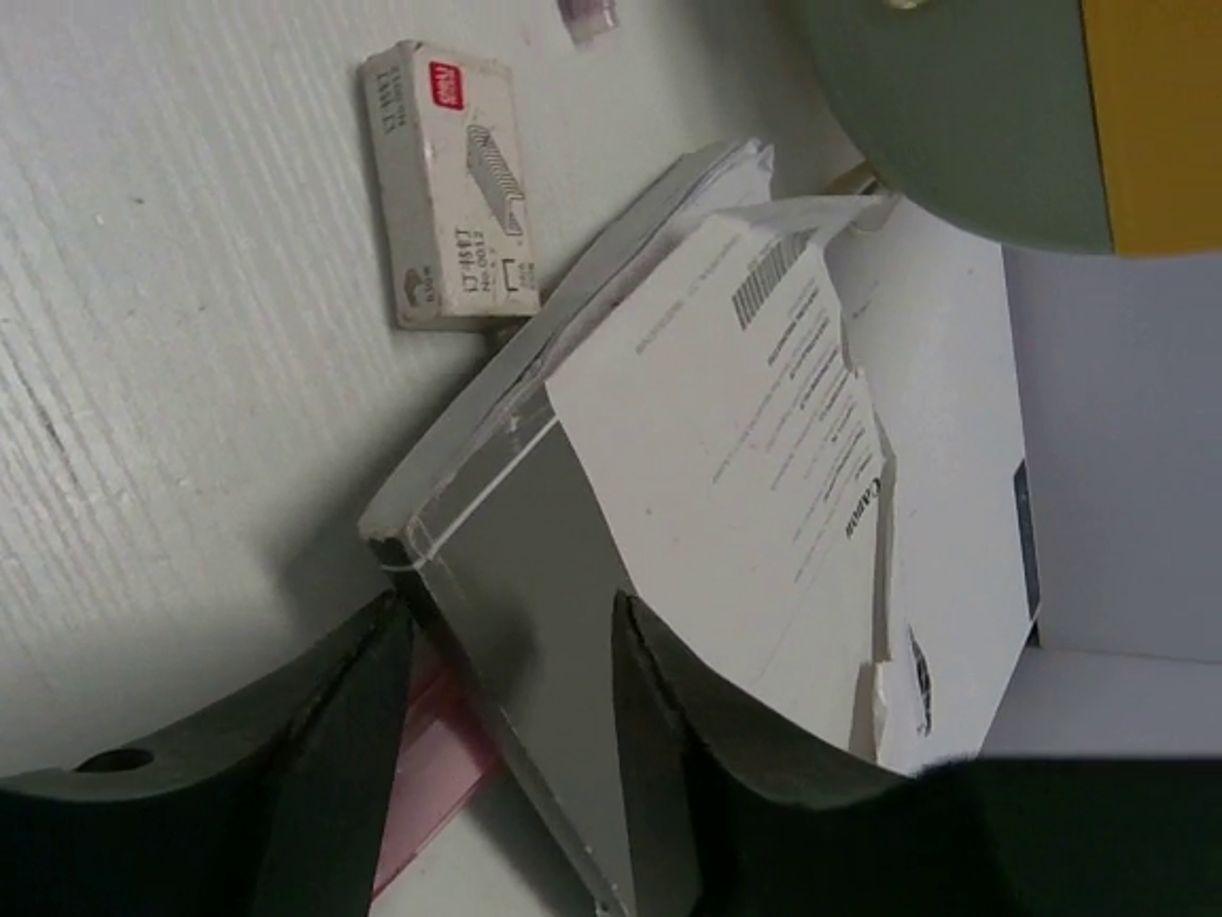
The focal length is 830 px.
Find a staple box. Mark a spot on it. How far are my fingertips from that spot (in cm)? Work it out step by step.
Where the fingertips would meet: at (508, 614), depth ~ 14.9 cm
Staple box: at (452, 189), depth ~ 16.7 cm
Ahead = object depth - fingertip depth = 16.7 - 14.9 = 1.8 cm
Right of the fingertips ~ -1.2 cm
Down from the fingertips ~ -8.3 cm
Total distance = sqrt(ahead**2 + right**2 + down**2) = sqrt(1.8**2 + (-1.2)**2 + (-8.3)**2) = 8.6 cm
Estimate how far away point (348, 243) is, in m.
0.166
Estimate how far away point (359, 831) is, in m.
0.106
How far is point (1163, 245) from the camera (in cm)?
26.2
